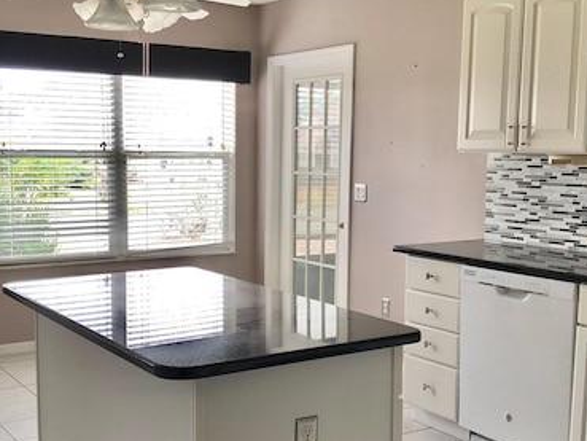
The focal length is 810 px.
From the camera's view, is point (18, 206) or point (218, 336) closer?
point (218, 336)

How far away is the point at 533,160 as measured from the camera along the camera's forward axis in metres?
4.13

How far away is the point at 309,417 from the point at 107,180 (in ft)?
12.8

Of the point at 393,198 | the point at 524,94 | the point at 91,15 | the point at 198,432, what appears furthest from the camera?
the point at 393,198

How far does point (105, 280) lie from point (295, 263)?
3145mm

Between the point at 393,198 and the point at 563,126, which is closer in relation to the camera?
the point at 563,126

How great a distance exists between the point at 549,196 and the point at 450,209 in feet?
2.19

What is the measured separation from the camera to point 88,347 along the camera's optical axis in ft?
8.20

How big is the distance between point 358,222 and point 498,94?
1.65 metres

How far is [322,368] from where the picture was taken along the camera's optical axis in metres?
2.11

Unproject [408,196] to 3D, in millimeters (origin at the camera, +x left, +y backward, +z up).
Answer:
(-685, -4898, 140)

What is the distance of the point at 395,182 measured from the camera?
499 centimetres

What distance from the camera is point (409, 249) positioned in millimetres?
4004

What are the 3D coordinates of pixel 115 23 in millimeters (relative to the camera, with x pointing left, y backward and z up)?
(639, -2952, 705)

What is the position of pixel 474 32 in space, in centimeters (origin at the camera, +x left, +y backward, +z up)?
(-87, -397, 90)

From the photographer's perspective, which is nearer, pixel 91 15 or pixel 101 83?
pixel 91 15

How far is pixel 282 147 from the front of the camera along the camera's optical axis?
6109 mm

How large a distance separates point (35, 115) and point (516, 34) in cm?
315

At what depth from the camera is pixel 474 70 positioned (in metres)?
3.98

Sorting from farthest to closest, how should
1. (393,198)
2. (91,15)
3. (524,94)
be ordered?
1. (393,198)
2. (524,94)
3. (91,15)

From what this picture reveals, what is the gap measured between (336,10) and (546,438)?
3.16 meters

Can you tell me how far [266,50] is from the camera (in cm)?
613

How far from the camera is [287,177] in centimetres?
608
